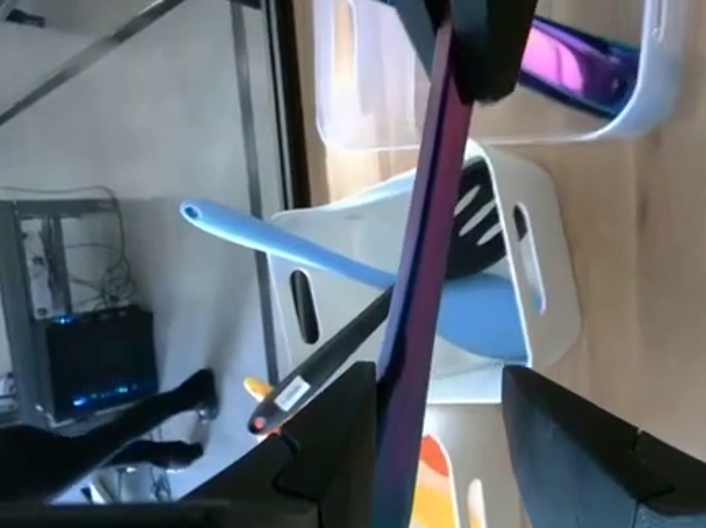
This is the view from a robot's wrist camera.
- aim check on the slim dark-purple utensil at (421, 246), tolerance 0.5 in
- no
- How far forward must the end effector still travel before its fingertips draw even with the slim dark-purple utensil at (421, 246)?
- About 1.1 cm along the axis.
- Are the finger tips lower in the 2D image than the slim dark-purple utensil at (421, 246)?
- Yes.
